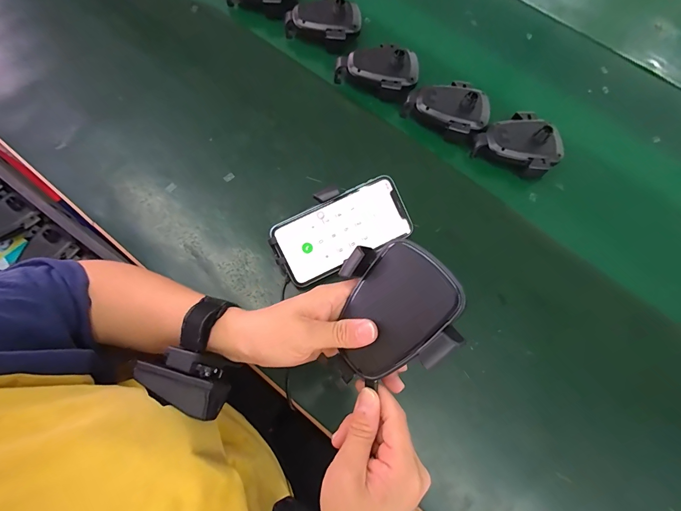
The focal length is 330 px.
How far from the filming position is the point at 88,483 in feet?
0.598

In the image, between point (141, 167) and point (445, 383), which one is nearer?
point (445, 383)

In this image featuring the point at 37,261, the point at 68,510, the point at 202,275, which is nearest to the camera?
the point at 68,510

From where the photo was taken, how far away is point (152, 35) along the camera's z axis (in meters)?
0.473

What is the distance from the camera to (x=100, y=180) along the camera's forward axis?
413 mm

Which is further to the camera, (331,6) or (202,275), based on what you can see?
(331,6)

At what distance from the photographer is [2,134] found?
431 millimetres

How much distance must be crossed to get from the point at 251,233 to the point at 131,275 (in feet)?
0.436

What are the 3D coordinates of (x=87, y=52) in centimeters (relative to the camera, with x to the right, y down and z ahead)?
(-35.2, -28.2, 46.4)

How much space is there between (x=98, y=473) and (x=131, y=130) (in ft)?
1.339

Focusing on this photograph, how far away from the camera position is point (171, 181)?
415 millimetres

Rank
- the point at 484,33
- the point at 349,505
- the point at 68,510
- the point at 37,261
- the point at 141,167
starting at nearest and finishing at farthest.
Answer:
the point at 68,510
the point at 349,505
the point at 37,261
the point at 141,167
the point at 484,33

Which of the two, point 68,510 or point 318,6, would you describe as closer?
point 68,510

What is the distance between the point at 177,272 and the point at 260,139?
0.656ft

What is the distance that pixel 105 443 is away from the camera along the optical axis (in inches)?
7.68

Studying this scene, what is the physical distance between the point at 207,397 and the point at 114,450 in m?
0.061

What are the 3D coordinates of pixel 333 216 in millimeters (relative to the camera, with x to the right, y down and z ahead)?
(-7, -43, 370)

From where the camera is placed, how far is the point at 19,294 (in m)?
0.248

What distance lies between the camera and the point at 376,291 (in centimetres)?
25.6

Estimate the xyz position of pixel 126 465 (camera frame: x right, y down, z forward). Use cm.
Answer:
(-12.6, 12.4, 19.8)

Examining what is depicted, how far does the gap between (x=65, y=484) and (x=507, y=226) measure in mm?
466

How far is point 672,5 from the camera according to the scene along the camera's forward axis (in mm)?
568

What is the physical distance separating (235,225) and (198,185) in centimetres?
7.4
